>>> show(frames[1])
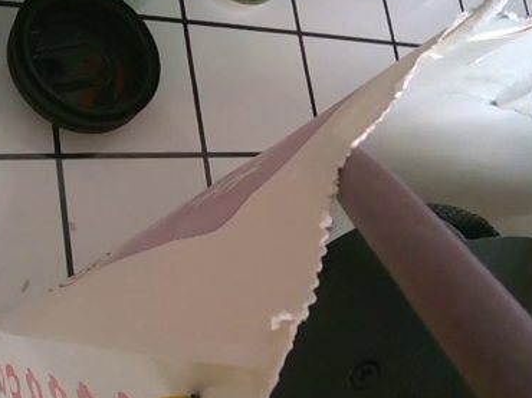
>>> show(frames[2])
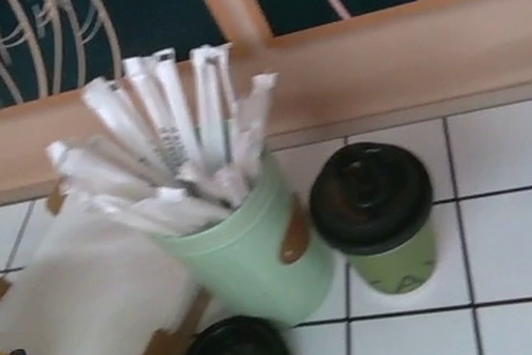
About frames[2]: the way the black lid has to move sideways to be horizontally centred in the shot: left.
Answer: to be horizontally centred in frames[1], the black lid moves right.
